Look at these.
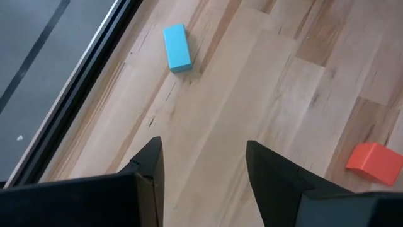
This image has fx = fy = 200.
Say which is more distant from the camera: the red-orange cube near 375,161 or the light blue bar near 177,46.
light blue bar

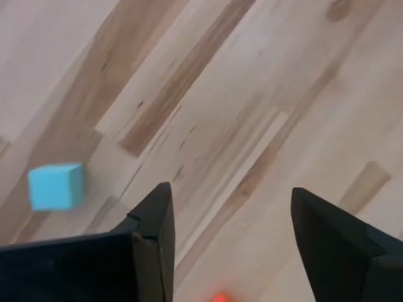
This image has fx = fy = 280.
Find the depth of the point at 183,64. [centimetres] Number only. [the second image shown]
23.8

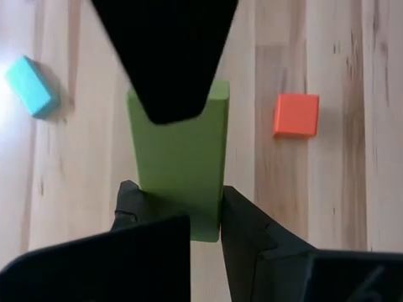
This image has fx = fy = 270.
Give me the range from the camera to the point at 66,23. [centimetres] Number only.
27.7

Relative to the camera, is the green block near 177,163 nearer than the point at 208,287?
Yes.

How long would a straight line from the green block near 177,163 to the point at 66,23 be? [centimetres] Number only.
27.2

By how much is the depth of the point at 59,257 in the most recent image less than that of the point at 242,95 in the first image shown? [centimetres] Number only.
21.2

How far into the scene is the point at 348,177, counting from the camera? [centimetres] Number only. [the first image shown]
21.2

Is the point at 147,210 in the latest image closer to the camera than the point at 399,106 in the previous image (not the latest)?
Yes.

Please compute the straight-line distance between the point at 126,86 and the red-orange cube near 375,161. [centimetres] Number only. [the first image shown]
29.2

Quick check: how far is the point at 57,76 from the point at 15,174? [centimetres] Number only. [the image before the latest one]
8.6

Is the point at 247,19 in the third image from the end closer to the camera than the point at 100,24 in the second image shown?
No.

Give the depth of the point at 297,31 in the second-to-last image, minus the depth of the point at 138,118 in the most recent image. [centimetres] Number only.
16.3

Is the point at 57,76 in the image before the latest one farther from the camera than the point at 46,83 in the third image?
No.

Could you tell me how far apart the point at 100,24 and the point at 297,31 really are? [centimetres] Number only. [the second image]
16.5

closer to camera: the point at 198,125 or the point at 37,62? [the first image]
point at 198,125

